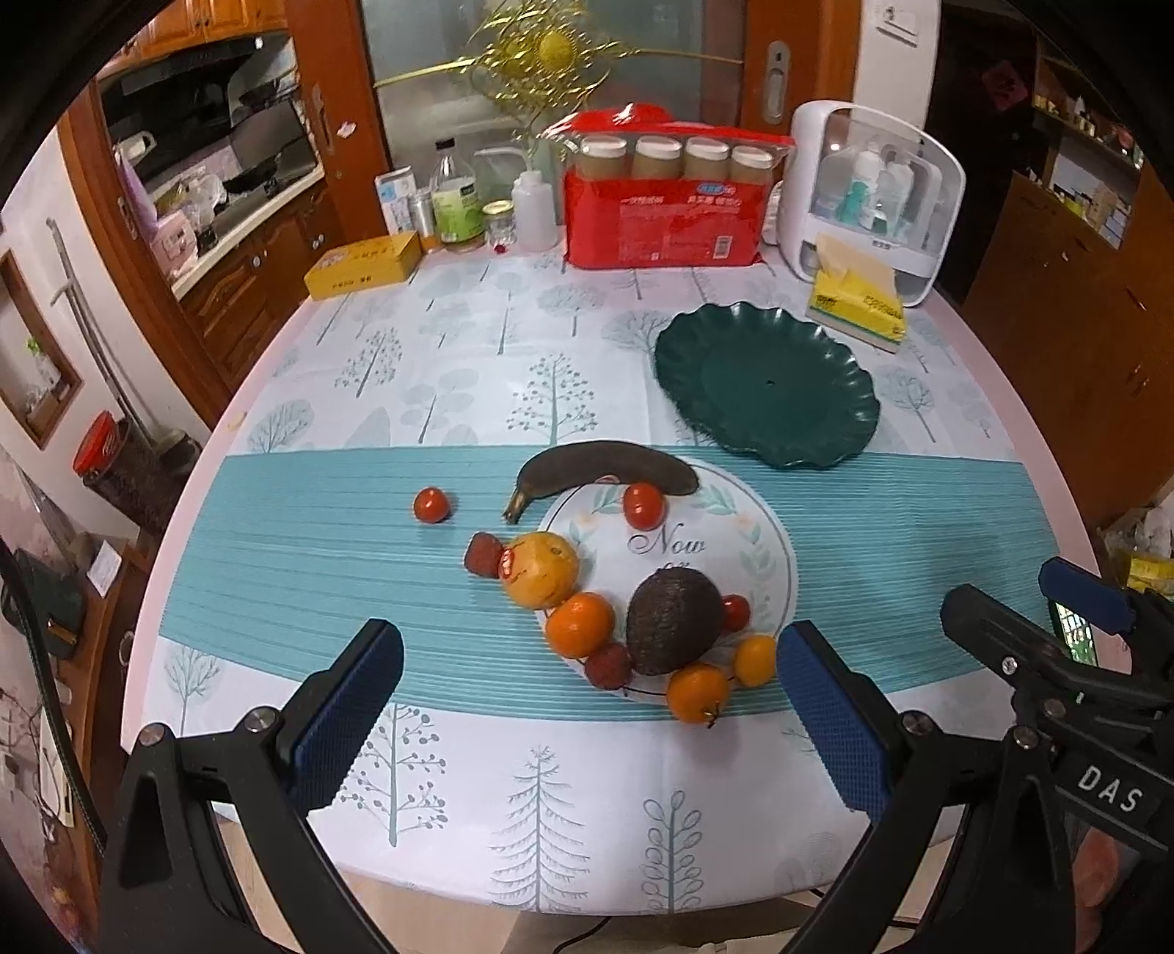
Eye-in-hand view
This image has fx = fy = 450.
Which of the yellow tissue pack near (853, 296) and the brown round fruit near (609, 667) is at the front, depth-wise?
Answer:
brown round fruit
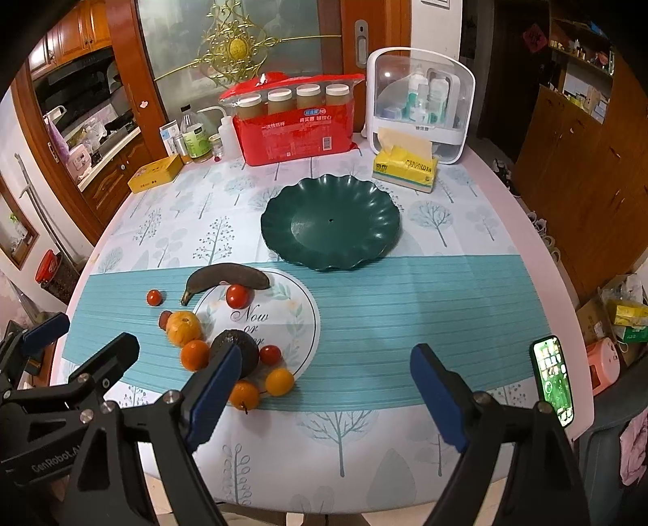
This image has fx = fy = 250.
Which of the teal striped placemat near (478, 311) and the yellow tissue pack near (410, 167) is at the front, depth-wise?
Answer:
teal striped placemat
